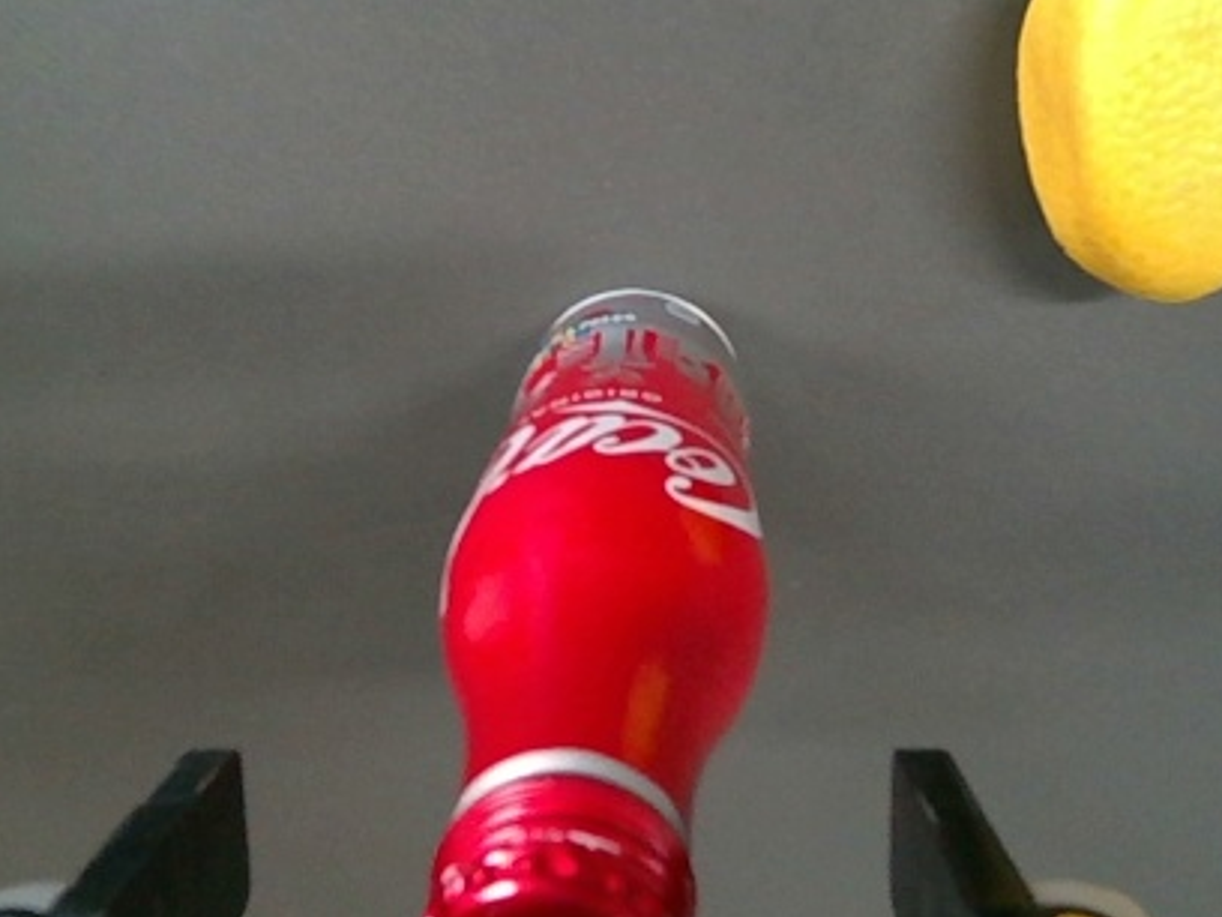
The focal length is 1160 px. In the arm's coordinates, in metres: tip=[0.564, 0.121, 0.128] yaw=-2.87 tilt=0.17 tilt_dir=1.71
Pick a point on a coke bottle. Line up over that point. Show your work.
Coke bottle: pixel (591, 675)
Where the gripper would land: (555, 775)
Offset right in the image ≈ 0.006 m
Offset up in the image ≈ 0.023 m
Image right, in the arm's axes = (cos(yaw), sin(yaw)) = (cos(-2.87), sin(-2.87)) = (-0.963, -0.268)
Image up, in the arm's axes = (-sin(yaw), cos(yaw)) = (0.268, -0.963)
Move = offset right · image right + offset up · image up = 0.006 · (-0.963, -0.268) + 0.023 · (0.268, -0.963) = (0.000, -0.024) m
Target = tip + move = (0.564, 0.121) + (0.000, -0.024) = (0.564, 0.097) m
Length of the move = √(0.000² + (-0.024)²) = 0.024 m
Lined up before moving (within 0.02 m)? 0.024 ≥ 0.02, so no
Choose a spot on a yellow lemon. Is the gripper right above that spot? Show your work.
Yellow lemon: pixel (1163, 85)
Where the gripper would land: (555, 775)
Offset right in the image ≈ 0.109 m
Offset up in the image ≈ 0.084 m
Image right, in the arm's axes = (cos(yaw), sin(yaw)) = (cos(-2.87), sin(-2.87)) = (-0.963, -0.268)
Image up, in the arm's axes = (-sin(yaw), cos(yaw)) = (0.268, -0.963)
Move = offset right · image right + offset up · image up = 0.109 · (-0.963, -0.268) + 0.084 · (0.268, -0.963) = (-0.082, -0.110) m
Target = tip + move = (0.564, 0.121) + (-0.082, -0.110) = (0.482, 0.011) m
Length of the move = √((-0.082)² + (-0.110)²) = 0.137 m
Lined up (within 0.02 m)? 0.137 ≥ 0.02, so no
